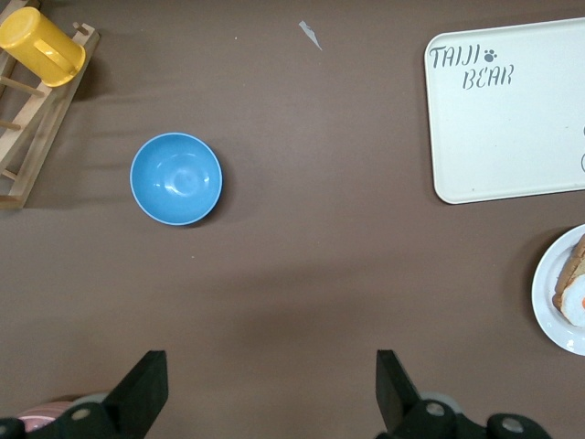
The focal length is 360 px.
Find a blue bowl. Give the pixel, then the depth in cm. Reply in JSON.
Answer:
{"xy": [175, 178], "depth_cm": 55.6}

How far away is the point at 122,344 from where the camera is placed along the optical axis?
1.942 ft

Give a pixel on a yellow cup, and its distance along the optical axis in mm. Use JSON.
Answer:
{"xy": [38, 44], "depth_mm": 444}

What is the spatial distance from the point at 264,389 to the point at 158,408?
0.51m

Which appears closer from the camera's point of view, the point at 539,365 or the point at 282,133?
the point at 282,133

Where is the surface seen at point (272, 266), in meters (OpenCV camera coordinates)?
(-0.037, 0.071, 0.582)

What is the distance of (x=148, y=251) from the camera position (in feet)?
1.90

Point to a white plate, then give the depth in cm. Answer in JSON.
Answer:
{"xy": [543, 294], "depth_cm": 57.3}

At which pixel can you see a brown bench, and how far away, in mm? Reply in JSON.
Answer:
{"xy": [311, 274], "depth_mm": 584}

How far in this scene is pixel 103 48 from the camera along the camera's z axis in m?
0.55

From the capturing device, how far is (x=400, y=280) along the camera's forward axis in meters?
0.59

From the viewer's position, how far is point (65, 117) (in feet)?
1.83

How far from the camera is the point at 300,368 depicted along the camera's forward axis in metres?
0.60

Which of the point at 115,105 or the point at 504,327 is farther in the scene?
the point at 504,327

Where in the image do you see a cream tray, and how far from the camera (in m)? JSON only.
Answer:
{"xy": [512, 110], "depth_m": 0.561}

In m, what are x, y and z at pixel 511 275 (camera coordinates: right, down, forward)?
(0.361, 0.087, 0.587)

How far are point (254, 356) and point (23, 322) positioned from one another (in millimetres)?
391

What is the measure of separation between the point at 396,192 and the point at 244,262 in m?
0.27

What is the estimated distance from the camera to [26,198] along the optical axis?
567mm

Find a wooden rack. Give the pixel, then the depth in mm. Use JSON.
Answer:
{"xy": [32, 137], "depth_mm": 554}

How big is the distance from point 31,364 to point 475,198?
790mm

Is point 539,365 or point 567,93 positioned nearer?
point 567,93

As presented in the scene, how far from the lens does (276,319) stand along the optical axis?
1.936 ft
